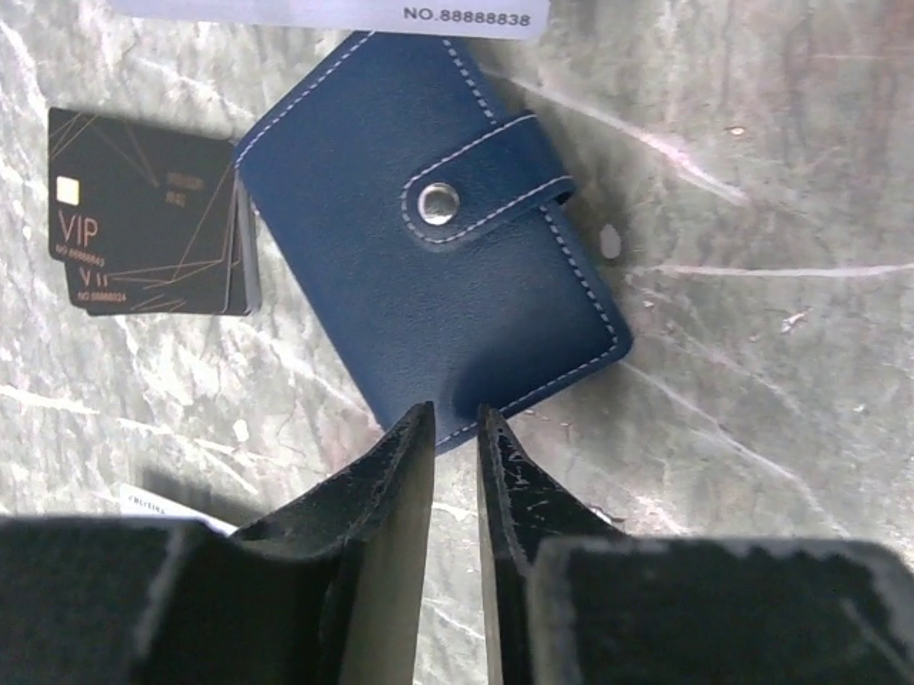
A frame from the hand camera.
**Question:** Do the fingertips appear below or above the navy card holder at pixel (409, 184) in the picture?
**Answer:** below

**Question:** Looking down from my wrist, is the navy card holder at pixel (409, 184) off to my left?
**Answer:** yes

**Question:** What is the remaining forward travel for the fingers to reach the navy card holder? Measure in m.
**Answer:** 0.046

